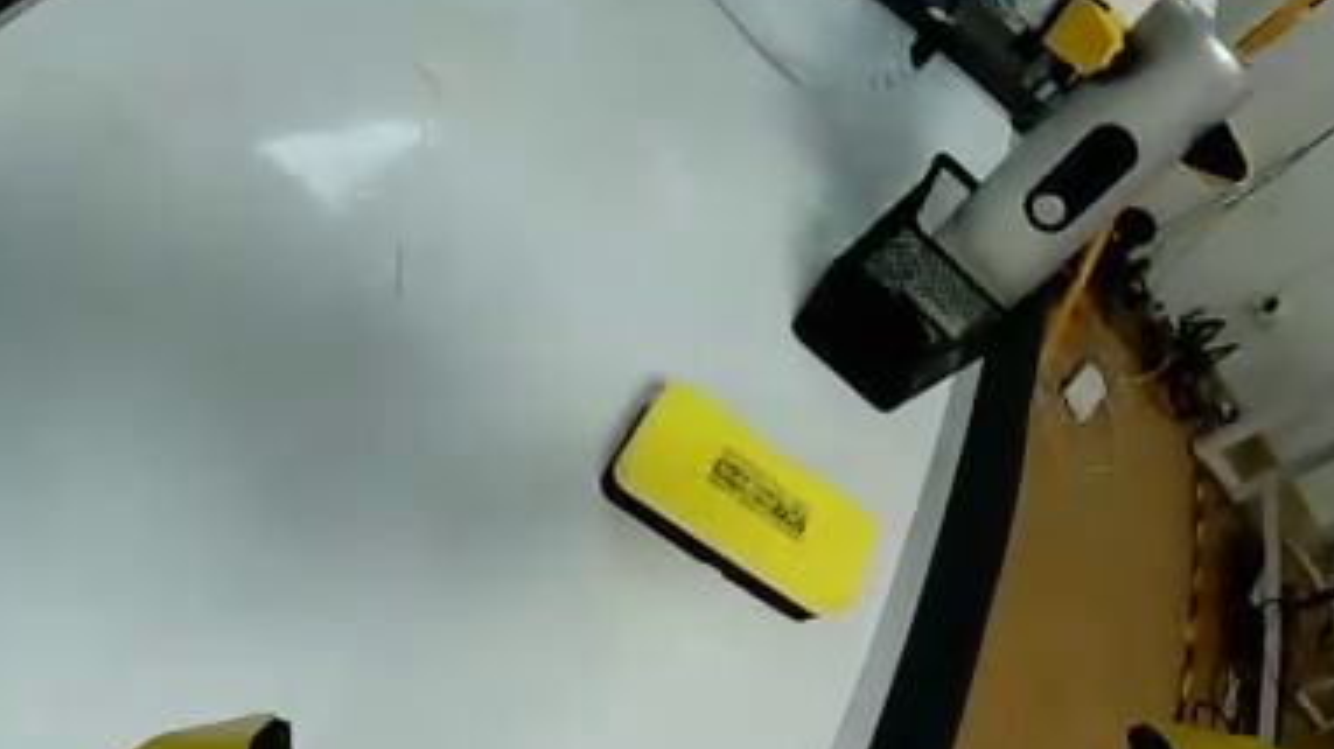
est. distance the eraser at pixel (737, 498) to the probe at pixel (1104, 148) (mm):
197
the eraser at pixel (737, 498) depth (mm):
286
the eraser at pixel (737, 498) length (mm):
113
